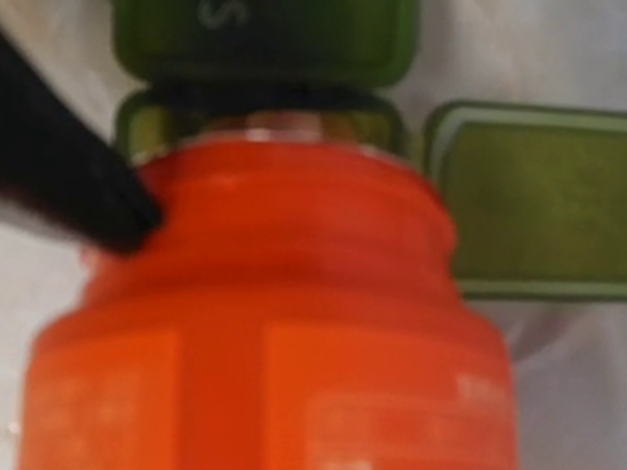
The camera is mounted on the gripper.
### Depth reading at the spot at pixel x=48, y=154 (inches)? Reply in plain English.
The spot at pixel x=48, y=154 has a depth from the camera of 2.3 inches.

### please estimate depth for the spot at pixel x=462, y=106
Answer in inches. Reply in plain English.
The distance between the lens and the spot at pixel x=462, y=106 is 4.8 inches.

### Depth estimate for the spot at pixel x=96, y=101, please. Answer in inches. Reply in plain English.
The spot at pixel x=96, y=101 is at a depth of 5.2 inches.

### Report the depth value at the spot at pixel x=244, y=435. Answer in inches. Reply in plain English.
From the viewpoint of this photo, the spot at pixel x=244, y=435 is 2.6 inches away.

### What is the direct line distance between the spot at pixel x=244, y=435 and the spot at pixel x=96, y=101 (inches)? Reply in plain English.
Straight-line distance, the spot at pixel x=244, y=435 to the spot at pixel x=96, y=101: 3.1 inches.

### Checking: how far is the spot at pixel x=387, y=38 from my camera right now (inches)? Reply in plain English.
The depth of the spot at pixel x=387, y=38 is 4.5 inches.

